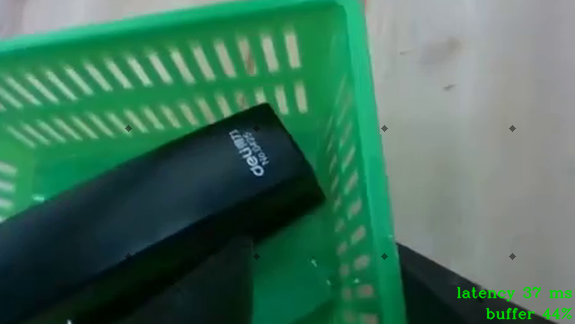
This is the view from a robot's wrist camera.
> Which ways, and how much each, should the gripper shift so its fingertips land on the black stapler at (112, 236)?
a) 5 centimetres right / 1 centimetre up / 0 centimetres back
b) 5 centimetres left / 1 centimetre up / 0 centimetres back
b
